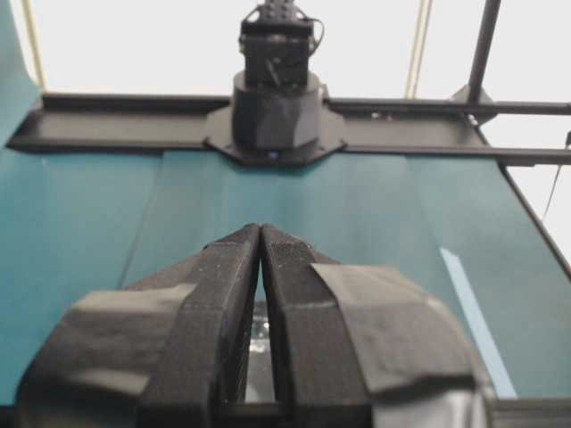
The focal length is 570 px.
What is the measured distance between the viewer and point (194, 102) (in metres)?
0.787

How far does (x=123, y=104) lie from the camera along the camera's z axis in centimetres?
78.9

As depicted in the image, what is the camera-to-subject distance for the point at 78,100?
791mm

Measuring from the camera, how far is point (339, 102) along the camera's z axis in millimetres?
790
